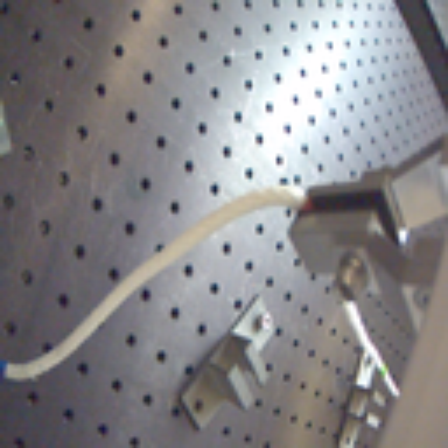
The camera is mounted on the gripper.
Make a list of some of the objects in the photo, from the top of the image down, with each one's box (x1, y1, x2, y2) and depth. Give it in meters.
1. silver metal bracket: [182, 298, 273, 430], 0.252 m
2. silver metal bracket: [340, 354, 385, 448], 0.369 m

